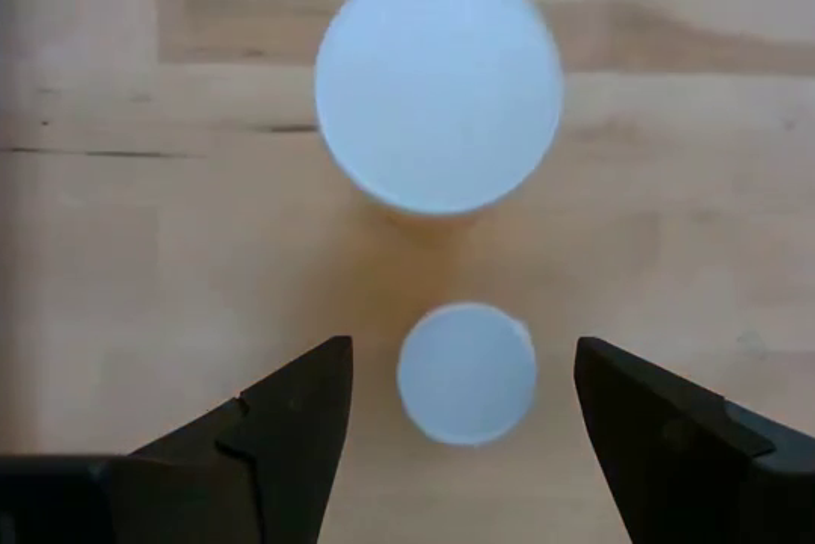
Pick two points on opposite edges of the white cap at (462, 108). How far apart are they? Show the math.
Actual size ≈ 4.3 cm
Edges: (317, 108), (560, 108)
Size in pixels = 560 - 317 = 243 px
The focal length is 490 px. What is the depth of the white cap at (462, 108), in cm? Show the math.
Distance = focal length × actual size / size in pixels = 490 × 4.3 / 243 = 8.7 cm
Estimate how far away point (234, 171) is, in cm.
15.1
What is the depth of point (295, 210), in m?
0.15
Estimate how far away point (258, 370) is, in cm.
15.2
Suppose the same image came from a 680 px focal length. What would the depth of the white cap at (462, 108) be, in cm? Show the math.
Distance = focal length × actual size / size in pixels = 680 × 4.3 / 243 = 12.0 cm
